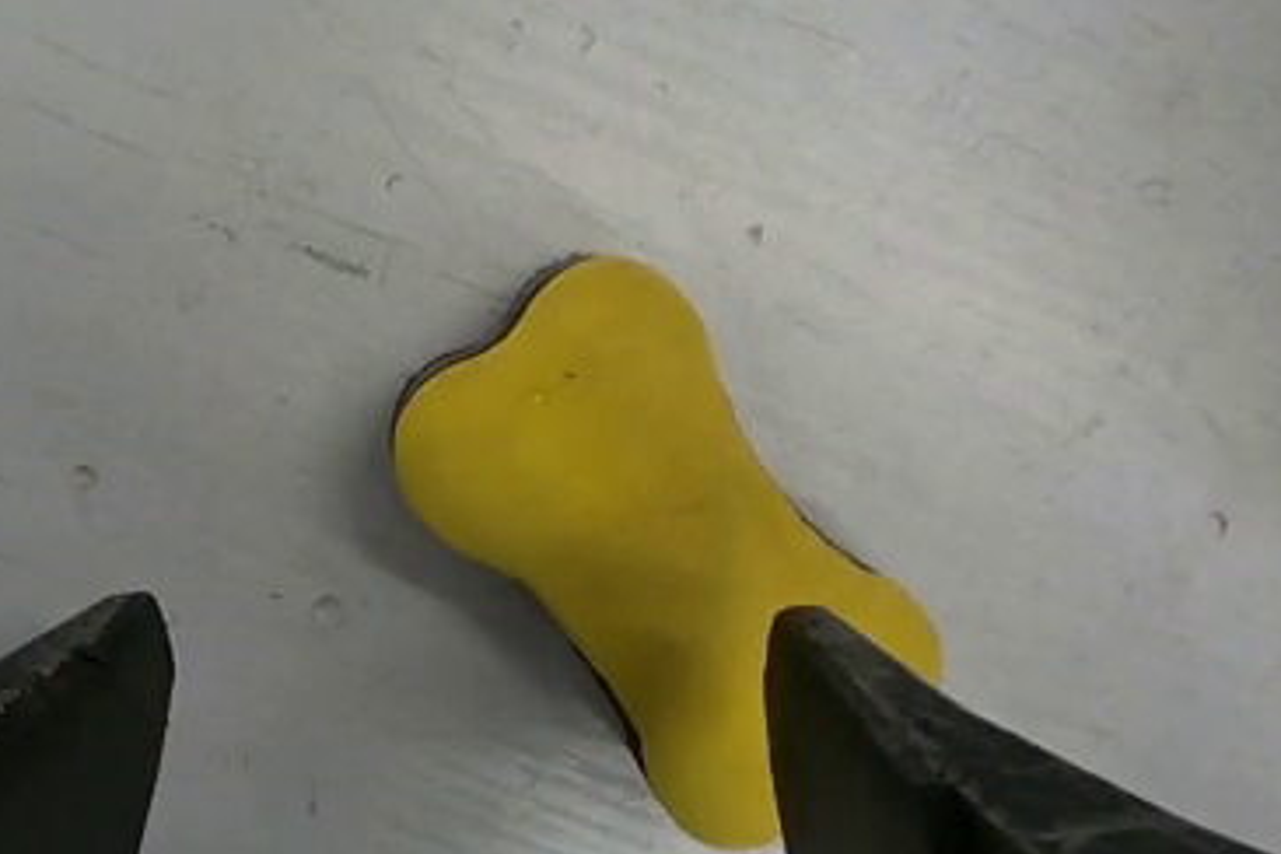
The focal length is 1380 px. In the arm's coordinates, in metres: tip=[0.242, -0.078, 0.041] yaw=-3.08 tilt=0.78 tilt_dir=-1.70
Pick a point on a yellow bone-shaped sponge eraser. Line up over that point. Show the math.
Yellow bone-shaped sponge eraser: at (579, 456)
Going straight down, the gripper lands at: (426, 577)
Error right in the picture ≈ 0.015 m
Error up in the picture ≈ 0.017 m
Picture right, in the arm's axes = (cos(yaw), sin(yaw)) = (cos(-3.08), sin(-3.08)) = (-0.998, -0.062)
Picture up, in the arm's axes = (-sin(yaw), cos(yaw)) = (0.062, -0.998)
Move = error right × picture right + error up × picture up = 0.015 × (-0.998, -0.062) + 0.017 × (0.062, -0.998) = (-0.014, -0.018) m
Goal = tip + move = (0.242, -0.078) + (-0.014, -0.018) = (0.228, -0.096) m
Distance to move = √((-0.014)² + (-0.018)²) = 0.023 m
Already lined up (within 0.02 m)? 0.023 ≥ 0.02, so no
